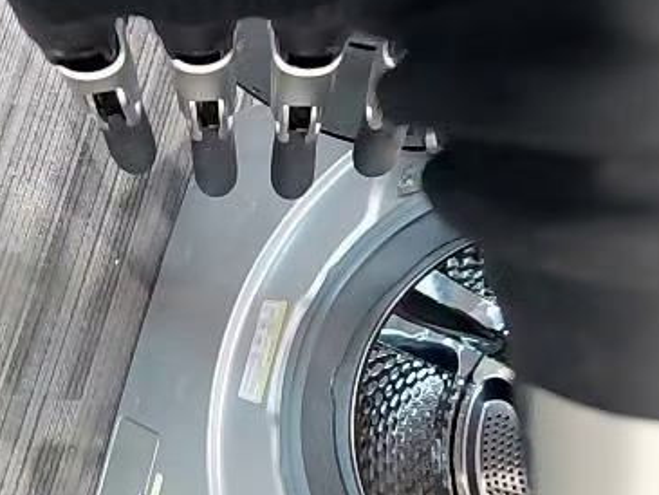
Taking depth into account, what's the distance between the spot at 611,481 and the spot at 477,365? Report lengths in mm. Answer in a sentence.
Measured in 3D, the distance from the spot at 611,481 to the spot at 477,365 is 718 millimeters.

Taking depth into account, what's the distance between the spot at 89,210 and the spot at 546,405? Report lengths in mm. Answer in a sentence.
Measured in 3D, the distance from the spot at 89,210 to the spot at 546,405 is 583 millimeters.

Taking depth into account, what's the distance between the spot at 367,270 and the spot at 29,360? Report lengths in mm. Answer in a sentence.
Measured in 3D, the distance from the spot at 367,270 to the spot at 29,360 is 354 millimeters.

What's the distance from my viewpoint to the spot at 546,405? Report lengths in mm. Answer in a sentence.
The z-distance from the camera to the spot at 546,405 is 75 millimeters.

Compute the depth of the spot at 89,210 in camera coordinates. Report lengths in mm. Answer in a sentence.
By my estimate, the spot at 89,210 is 580 millimeters from the camera.

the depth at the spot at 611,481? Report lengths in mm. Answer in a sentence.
The spot at 611,481 has a depth from the camera of 73 millimeters.

